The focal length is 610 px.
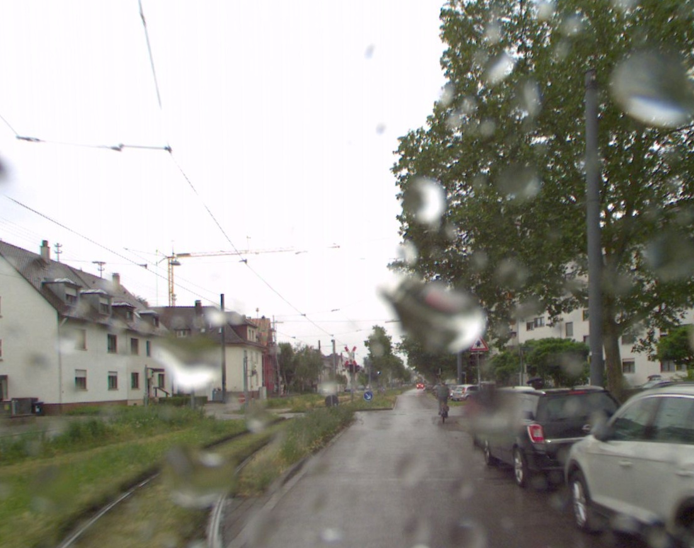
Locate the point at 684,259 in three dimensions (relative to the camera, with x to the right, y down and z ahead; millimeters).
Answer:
(13489, -526, 24282)

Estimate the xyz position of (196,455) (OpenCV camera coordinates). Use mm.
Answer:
(-3341, 3979, 13230)

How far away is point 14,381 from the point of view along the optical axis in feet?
128

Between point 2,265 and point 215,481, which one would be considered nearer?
point 215,481

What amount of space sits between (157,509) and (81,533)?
1.21m

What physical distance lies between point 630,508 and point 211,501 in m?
5.23

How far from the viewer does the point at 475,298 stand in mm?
26262

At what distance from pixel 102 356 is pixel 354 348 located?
19.2 metres

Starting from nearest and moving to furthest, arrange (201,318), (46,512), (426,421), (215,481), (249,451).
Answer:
(46,512) → (215,481) → (249,451) → (426,421) → (201,318)

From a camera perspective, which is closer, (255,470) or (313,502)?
(313,502)

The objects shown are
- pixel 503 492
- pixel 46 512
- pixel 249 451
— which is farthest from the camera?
pixel 249 451

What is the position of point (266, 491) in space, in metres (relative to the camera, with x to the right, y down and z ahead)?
(-1.16, 3.10, 8.49)

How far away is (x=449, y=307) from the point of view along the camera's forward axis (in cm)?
2621

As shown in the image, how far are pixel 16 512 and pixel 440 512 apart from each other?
4.80 m

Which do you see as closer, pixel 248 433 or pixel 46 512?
pixel 46 512

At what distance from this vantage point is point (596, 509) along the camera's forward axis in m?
5.71

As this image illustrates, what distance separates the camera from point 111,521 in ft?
21.8

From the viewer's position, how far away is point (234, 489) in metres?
8.71

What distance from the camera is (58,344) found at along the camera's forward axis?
129 feet

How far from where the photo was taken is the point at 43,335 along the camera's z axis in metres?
39.4

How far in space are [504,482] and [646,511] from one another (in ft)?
15.4

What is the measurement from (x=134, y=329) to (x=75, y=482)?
42.7 metres

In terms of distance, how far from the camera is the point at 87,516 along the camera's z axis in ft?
23.7
